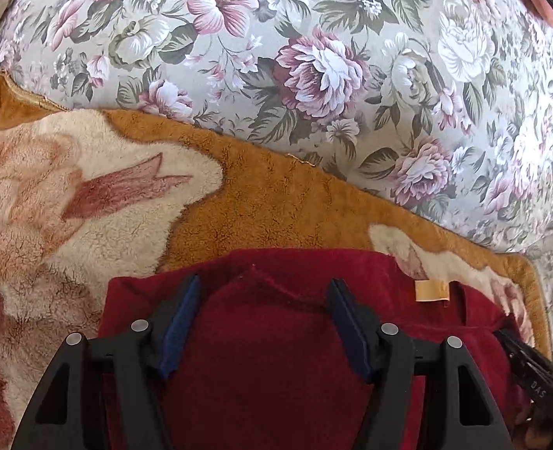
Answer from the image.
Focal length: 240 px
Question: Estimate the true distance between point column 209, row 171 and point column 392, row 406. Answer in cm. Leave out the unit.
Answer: 17.8

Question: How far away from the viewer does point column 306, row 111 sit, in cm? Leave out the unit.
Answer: 19.8

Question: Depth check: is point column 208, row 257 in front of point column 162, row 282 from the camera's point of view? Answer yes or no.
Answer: no

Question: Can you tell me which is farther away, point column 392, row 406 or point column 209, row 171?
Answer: point column 209, row 171

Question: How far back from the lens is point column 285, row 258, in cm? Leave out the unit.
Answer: 13.4

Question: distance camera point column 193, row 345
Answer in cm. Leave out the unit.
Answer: 9.4

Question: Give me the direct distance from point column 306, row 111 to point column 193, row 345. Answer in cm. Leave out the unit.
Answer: 19.8

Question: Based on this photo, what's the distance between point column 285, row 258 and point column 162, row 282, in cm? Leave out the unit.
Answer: 6.7

